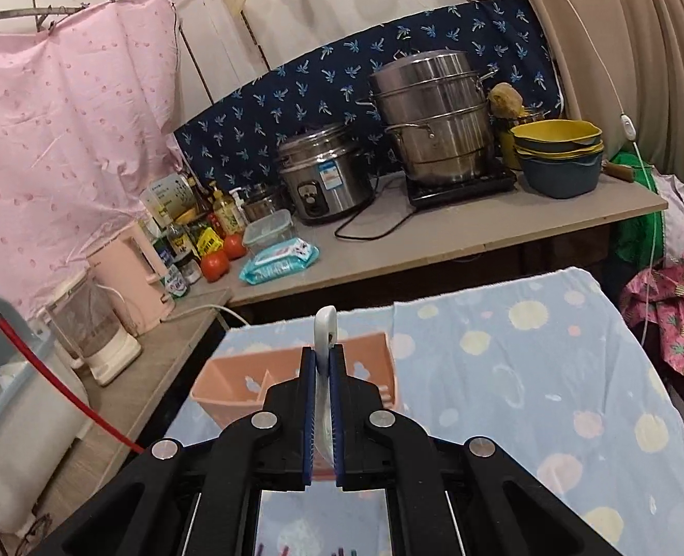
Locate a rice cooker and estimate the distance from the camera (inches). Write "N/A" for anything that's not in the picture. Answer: (327,178), 33.4 inches
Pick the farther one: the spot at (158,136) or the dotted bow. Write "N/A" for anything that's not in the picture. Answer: N/A
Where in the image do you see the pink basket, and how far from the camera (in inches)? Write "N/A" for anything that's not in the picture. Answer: (239,385), 12.8 inches
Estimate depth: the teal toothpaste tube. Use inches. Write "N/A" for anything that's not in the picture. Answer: N/A
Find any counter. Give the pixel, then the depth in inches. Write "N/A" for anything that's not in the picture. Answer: (477,240), 22.6 inches
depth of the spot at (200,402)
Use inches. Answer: 10.3
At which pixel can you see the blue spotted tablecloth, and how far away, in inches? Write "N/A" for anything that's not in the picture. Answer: (529,396), 11.9 inches
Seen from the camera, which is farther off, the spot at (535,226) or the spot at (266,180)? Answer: spot at (266,180)
